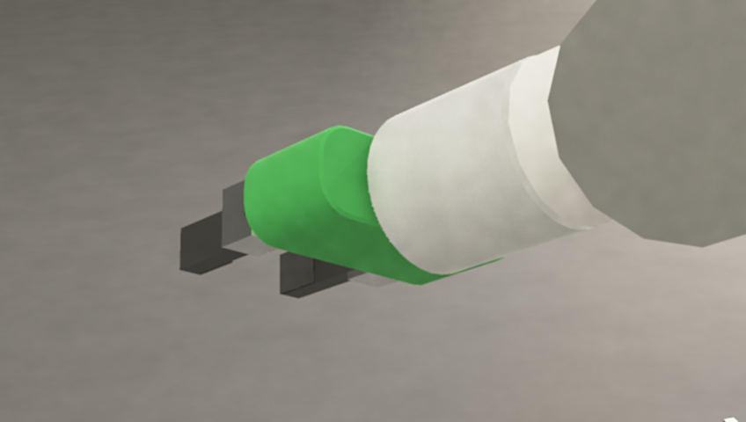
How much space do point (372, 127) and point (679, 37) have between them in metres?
1.403

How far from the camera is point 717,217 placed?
0.474 meters

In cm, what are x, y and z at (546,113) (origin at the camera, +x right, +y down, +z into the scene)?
(6.3, -3.5, 52.1)

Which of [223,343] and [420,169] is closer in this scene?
[420,169]

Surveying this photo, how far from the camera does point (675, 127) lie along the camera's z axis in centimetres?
47.2

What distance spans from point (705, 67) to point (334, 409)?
0.674 m

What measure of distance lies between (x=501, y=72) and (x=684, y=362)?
0.647 meters

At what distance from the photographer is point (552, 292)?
1.299 m

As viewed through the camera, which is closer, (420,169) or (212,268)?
(420,169)

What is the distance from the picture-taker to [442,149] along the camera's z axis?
55.7 centimetres

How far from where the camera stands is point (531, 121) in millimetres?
526

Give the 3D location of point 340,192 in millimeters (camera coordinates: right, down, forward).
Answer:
(-13, -7, 576)

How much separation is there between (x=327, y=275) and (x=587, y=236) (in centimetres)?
78.5

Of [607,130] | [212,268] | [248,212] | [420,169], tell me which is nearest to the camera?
[607,130]

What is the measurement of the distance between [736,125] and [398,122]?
0.166 metres

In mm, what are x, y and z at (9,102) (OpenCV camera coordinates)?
(-524, -156, 2070)

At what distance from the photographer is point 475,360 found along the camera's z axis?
1166mm

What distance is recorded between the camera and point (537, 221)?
1.790ft

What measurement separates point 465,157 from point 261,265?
0.862 m

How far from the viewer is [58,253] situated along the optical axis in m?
1.448

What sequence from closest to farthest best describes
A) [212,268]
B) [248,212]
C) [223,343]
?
1. [248,212]
2. [212,268]
3. [223,343]

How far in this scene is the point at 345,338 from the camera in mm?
1217
